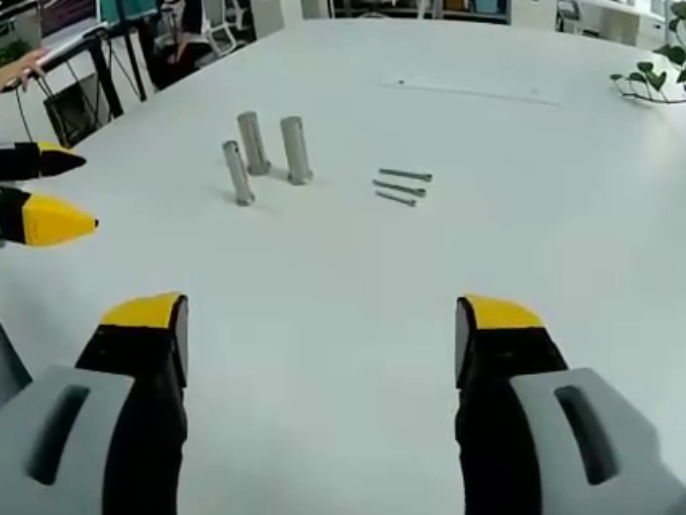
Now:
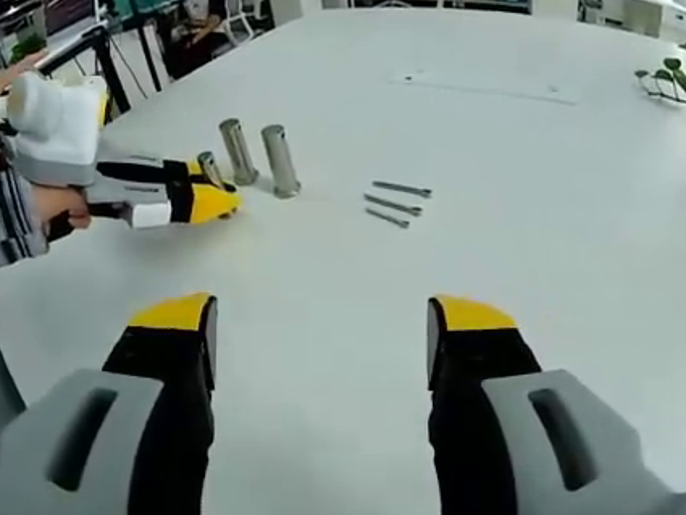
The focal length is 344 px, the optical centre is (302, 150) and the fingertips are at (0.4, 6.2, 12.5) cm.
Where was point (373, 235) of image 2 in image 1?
[383, 218]
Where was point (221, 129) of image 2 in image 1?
[239, 122]
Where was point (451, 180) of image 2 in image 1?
[448, 170]
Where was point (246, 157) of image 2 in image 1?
[260, 148]
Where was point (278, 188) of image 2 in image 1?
[292, 175]
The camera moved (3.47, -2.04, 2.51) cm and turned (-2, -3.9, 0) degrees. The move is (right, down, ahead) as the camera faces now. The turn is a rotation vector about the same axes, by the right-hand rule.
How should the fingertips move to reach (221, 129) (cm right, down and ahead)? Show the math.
Match in image 1: (239, 122)
Lens distortion: small
Without the rotation = (239, 122) rotated by (2, 3.9, 0) degrees = (263, 110)
Parallax in x = 263 - 221 = 42 px
Pixels from centre = 263 - 302 = -39 px
Depth = (focal length · move right - pixels from centre · move ahead) / parallax = (344 · 3.47 - (-39) · 2.51) / 42 = (1193.68 - (-97.89)) / 42 = 1291.57 / 42 = 30.8 cm
Right of the camera ≈ -7.4 cm
Down from the camera ≈ -1.8 cm
From the fingertips = (right, down, depth) - fingertips = (-7.4, -1.8, 30.8) - (0.4, 6.2, 12.5) = (-7.8, -8.0, 18.3) cm
Between the fingers? no
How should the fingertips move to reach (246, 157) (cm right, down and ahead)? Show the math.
Match in image 1: (260, 148)
Lens distortion: small
Without the rotation = (260, 148) rotated by (2, 3.9, 0) degrees = (284, 136)
Parallax in x = 284 - 246 = 38 px
Pixels from centre = 284 - 302 = -18 px
Depth = (focal length · move right - pixels from centre · move ahead) / parallax = (344 · 3.47 - (-18) · 2.51) / 38 = (1193.68 - (-45.18)) / 38 = 1238.86 / 38 = 32.6 cm
Right of the camera = (x - centre x) · depth / focal length = (246 - 302) · 32.6 / 344 = -5.3 cm
Down from the camera = (y - centre y) · depth / focal length = (157 - 150) · 32.6 / 344 = 0.7 cm
From the fingertips = (right, down, depth) - fingertips = (-5.3, 0.7, 32.6) - (0.4, 6.2, 12.5) = (-5.7, -5.5, 20.1) cm
Between the fingers? no
